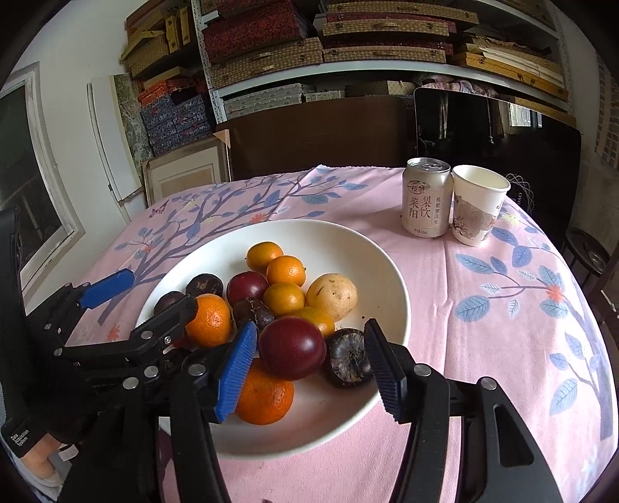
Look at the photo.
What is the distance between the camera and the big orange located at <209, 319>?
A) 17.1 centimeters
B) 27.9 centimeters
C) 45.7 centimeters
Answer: A
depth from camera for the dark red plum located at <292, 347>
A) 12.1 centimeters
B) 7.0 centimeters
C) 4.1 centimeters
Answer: A
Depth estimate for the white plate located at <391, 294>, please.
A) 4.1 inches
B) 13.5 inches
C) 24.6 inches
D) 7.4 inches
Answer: D
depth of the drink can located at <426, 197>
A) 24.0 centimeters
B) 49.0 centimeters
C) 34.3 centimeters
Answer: A
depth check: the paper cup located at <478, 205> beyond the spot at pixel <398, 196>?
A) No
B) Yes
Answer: A
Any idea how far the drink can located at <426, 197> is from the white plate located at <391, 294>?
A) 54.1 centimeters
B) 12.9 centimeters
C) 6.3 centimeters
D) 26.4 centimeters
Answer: B
